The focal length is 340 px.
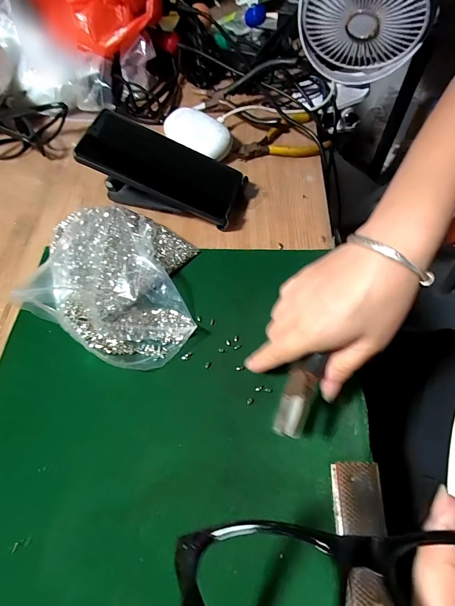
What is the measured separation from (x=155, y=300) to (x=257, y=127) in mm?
294

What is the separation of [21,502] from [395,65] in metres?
0.639

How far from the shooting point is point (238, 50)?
50.5 centimetres

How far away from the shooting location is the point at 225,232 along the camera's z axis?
369 millimetres

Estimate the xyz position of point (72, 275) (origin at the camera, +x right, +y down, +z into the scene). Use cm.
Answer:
(-14.7, -2.6, 32.0)

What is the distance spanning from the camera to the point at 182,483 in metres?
0.253

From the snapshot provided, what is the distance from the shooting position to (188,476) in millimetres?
256

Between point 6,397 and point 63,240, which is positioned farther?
point 63,240

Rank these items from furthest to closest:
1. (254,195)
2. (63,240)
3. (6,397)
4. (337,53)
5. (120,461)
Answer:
(337,53), (254,195), (63,240), (6,397), (120,461)

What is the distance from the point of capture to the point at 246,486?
25.2cm

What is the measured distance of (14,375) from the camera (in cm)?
29.6

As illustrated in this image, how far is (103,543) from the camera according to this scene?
231 millimetres

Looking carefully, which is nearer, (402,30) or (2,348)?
(2,348)

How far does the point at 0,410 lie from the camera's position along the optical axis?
284mm

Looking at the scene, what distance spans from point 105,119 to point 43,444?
31.5cm

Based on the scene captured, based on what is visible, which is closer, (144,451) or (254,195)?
(144,451)

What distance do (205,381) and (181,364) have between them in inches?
1.05

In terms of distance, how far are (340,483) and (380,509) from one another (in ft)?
0.098

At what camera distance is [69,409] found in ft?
0.917

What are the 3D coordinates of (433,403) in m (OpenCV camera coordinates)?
(0.195, 0.095, 0.318)

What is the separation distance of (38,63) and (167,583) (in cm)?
58.5

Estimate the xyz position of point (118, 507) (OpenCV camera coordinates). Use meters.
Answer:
(-0.079, 0.149, 0.244)

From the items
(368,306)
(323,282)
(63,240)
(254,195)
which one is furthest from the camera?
(254,195)
